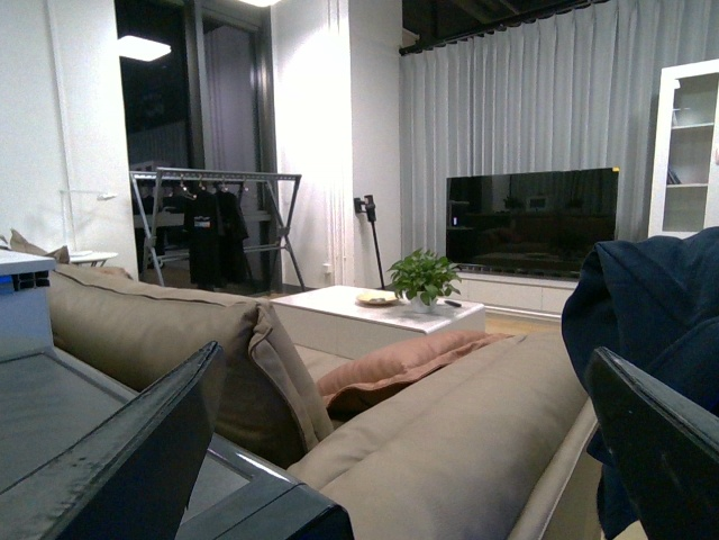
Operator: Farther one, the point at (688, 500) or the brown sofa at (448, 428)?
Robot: brown sofa at (448, 428)
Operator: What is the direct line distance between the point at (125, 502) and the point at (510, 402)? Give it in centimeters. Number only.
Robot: 67.5
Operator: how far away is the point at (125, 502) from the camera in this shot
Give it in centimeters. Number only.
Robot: 6.6
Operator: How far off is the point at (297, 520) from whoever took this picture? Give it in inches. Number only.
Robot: 9.5
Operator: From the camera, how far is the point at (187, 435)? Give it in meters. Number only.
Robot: 0.082
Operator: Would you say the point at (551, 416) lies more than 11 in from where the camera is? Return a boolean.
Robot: true
